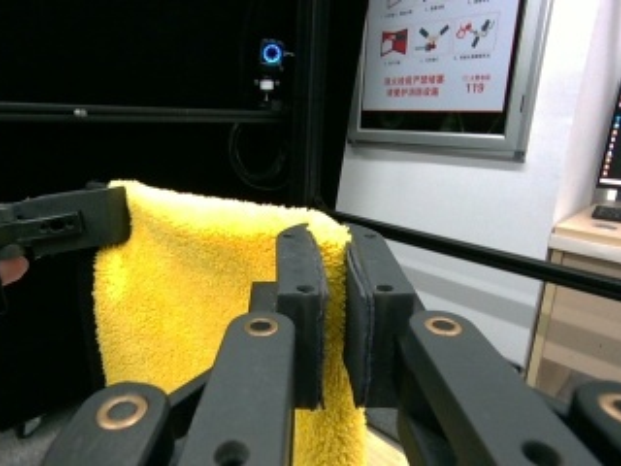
How far into the scene is pixel column 540, row 179, counting from the camera? In inches, please. Roughly 47.6 inches
Please tell me the depth of pixel column 350, row 199 as seen from the camera. In inches, please. Roughly 65.6 inches
For this image, determine the depth of pixel column 325, row 166. In inches, please. Roughly 58.2 inches
What's the camera depth reading for pixel column 583, row 53? In inches, please. Roughly 43.2 inches
Give an estimate of the distance between pixel column 61, row 280 and pixel column 540, row 179. In inches, please. Roughly 55.2 inches
